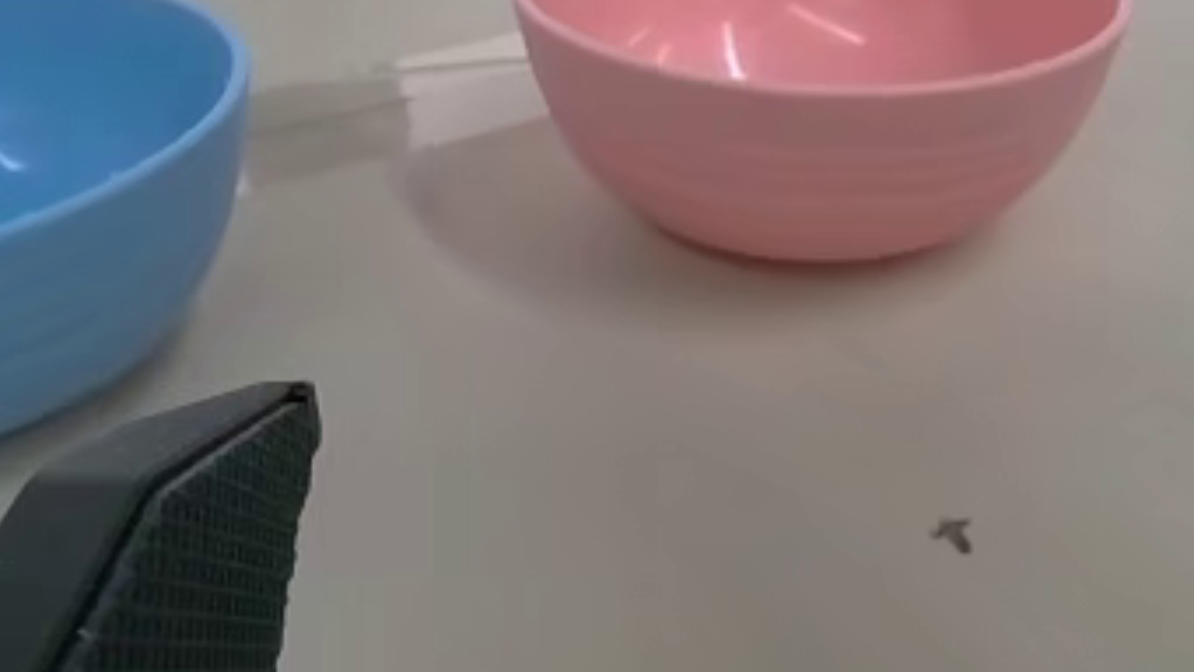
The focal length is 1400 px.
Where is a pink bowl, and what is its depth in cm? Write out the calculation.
Position in the image: (772, 103)
Edges: (537, 75), (1104, 75)
Size in pixels = 1104 - 537 = 567 px
True size ≈ 11.4 cm
Distance = focal length * true size / size in pixels = 1400 * 11.4 / 567 = 28.1 cm
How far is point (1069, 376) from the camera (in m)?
0.272
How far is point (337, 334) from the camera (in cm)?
28.6
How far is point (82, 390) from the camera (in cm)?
25.3
